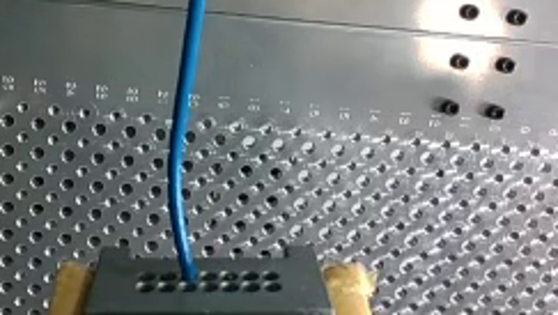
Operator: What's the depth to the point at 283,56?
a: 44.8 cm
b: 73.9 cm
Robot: a
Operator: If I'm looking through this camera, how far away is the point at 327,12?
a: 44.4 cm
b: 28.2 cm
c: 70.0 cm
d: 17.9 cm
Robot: a
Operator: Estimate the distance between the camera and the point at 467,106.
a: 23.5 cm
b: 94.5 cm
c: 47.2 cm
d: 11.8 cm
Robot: c
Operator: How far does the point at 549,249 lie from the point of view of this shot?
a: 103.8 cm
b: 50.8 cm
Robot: b
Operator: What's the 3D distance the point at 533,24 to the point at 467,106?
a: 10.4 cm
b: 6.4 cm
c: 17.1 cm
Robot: b
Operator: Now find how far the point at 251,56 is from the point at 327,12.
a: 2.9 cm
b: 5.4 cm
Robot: b
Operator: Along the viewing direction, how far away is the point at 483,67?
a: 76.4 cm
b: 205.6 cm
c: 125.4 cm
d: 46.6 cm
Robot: d
